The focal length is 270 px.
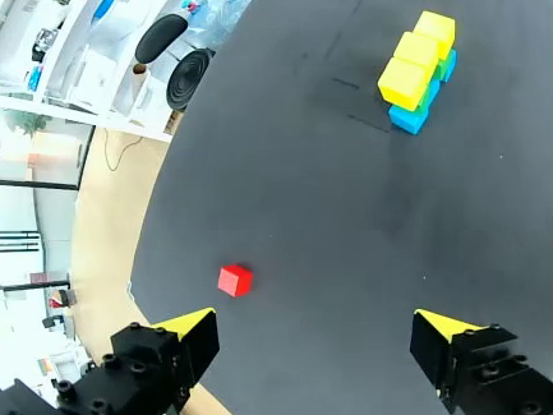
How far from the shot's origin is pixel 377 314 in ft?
0.85

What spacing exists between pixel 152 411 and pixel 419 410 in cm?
32.0

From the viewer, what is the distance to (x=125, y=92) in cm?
128.2

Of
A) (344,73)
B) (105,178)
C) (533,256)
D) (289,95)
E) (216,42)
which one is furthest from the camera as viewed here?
(105,178)

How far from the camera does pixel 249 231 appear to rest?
1.147 feet

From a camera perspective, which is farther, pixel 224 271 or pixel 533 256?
pixel 224 271

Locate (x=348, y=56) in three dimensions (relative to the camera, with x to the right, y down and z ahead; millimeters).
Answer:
(84, -191, 291)

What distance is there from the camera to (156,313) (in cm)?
45.8

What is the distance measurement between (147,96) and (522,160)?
1592 millimetres

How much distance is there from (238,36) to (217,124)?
6.57 inches

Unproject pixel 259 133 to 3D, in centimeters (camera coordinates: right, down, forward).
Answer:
(-2.4, -9.9, 35.0)

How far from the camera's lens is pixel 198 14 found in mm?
1052

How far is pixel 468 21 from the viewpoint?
0.683 ft

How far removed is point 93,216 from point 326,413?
284.2cm

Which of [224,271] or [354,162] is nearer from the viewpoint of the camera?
[354,162]

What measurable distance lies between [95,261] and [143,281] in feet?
8.10

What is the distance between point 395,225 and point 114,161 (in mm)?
2507

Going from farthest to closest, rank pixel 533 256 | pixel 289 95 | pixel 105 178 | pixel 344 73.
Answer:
pixel 105 178
pixel 289 95
pixel 344 73
pixel 533 256

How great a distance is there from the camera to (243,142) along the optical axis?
1.192 feet

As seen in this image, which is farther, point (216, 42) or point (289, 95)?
point (216, 42)

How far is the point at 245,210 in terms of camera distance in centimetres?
35.4

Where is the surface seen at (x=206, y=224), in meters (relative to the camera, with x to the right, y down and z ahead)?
(-0.105, 0.024, 0.391)

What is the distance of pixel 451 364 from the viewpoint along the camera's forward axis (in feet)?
0.19
